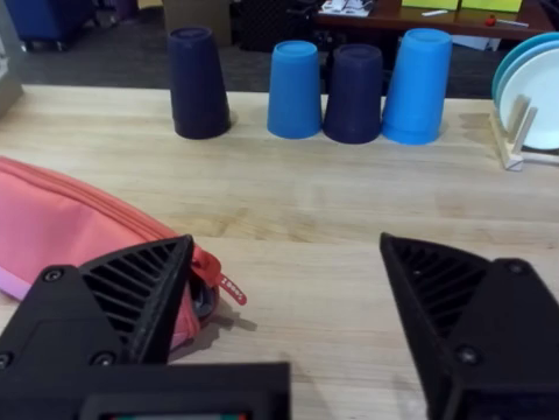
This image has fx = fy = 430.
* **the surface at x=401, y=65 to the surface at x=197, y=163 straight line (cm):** 26.5
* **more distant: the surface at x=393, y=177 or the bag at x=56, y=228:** surface at x=393, y=177
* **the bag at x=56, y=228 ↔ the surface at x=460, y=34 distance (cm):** 126.1
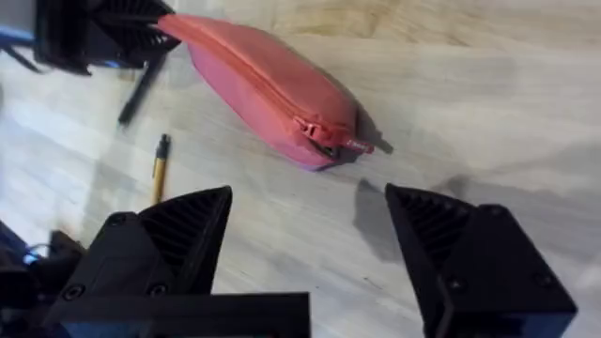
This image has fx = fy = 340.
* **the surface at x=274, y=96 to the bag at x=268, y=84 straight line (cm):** 1.3
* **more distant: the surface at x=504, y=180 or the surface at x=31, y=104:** surface at x=31, y=104
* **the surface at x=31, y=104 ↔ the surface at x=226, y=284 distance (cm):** 58.7
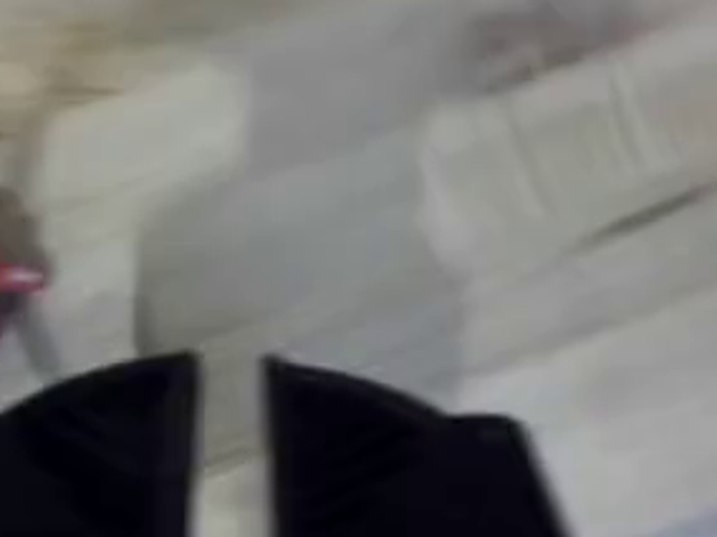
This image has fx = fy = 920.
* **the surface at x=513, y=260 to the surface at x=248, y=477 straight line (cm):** 12.2
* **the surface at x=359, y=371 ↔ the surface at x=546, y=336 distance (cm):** 6.8
